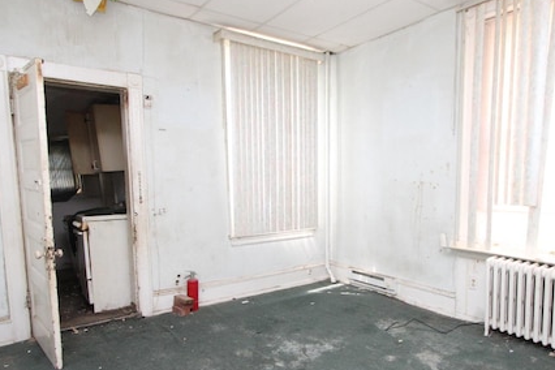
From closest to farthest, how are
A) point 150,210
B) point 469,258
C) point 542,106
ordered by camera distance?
point 542,106, point 469,258, point 150,210

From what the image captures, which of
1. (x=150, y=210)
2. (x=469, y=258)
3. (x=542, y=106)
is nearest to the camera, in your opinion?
(x=542, y=106)

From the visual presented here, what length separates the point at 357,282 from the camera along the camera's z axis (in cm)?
458

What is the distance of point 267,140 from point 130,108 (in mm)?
1404

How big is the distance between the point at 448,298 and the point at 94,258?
134 inches

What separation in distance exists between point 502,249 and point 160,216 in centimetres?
315

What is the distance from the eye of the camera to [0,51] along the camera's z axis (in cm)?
332

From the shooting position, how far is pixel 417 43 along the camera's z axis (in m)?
3.82

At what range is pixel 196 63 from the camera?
4.13 metres

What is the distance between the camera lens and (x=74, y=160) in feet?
18.2

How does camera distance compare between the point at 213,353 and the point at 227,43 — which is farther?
the point at 227,43

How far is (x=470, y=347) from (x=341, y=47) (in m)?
3.53

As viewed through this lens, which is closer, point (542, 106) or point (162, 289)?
point (542, 106)

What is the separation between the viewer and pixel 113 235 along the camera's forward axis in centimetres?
401

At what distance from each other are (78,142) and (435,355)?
501 cm

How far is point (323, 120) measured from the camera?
4.93 meters

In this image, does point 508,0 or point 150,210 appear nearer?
point 508,0

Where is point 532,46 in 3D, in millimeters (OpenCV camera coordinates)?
(1948, -1059, 2852)

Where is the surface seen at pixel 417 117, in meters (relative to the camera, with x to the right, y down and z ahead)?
(1.41, -0.67, 3.82)

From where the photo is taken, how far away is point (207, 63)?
4.18 metres

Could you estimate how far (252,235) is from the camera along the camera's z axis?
442 cm

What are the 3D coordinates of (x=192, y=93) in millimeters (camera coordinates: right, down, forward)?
(-822, -898, 4116)

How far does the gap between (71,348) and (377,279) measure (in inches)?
117
